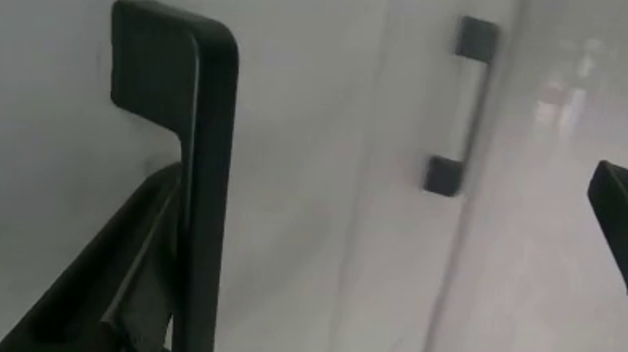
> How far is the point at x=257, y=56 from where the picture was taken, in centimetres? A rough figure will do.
Approximately 18 centimetres.
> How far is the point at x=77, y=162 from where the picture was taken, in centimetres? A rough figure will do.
Approximately 13 centimetres.
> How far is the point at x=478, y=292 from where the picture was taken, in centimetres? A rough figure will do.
Approximately 55 centimetres.
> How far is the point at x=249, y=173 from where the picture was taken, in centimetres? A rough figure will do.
Approximately 19 centimetres.
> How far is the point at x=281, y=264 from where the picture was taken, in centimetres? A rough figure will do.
Approximately 22 centimetres.
